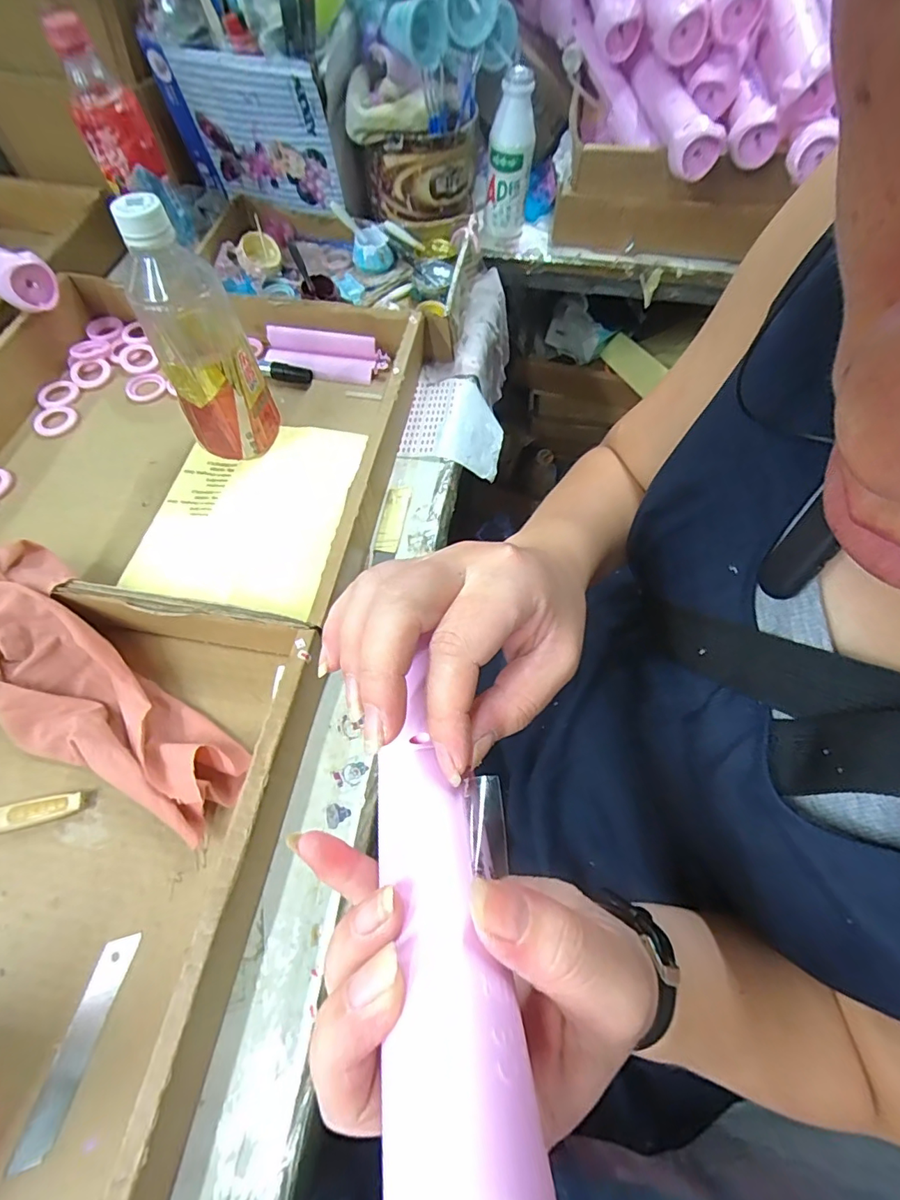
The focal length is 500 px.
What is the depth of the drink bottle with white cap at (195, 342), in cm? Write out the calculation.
Endpoints: (128, 193), (258, 457)
Physical size ≈ 23.0 cm
Apparent size = √((258 − 128)² + (457 − 193)²) = 294 px
Depth = focal length × physical size / apparent size = 500 × 23.0 / 294 = 39.1 cm
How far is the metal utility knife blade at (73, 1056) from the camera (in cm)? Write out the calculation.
Endpoints: (125, 936), (23, 1173)
Physical size ≈ 13.6 cm
Apparent size = √((125 − 23)² + (1173 − 936)²) = 258 px
Depth = focal length × physical size / apparent size = 500 × 13.6 / 258 = 26.4 cm
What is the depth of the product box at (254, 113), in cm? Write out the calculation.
Endpoints: (141, 38), (343, 203)
Physical size ≈ 28.2 cm
Apparent size = √((343 − 141)² + (203 − 38)²) = 261 px
Depth = focal length × physical size / apparent size = 500 × 28.2 / 261 = 54.0 cm
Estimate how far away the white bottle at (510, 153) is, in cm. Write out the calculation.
Endpoints: (520, 64), (502, 242)
Physical size ≈ 21.0 cm
Apparent size = √((520 − 502)² + (242 − 64)²) = 179 px
Depth = focal length × physical size / apparent size = 500 × 21.0 / 179 = 58.7 cm
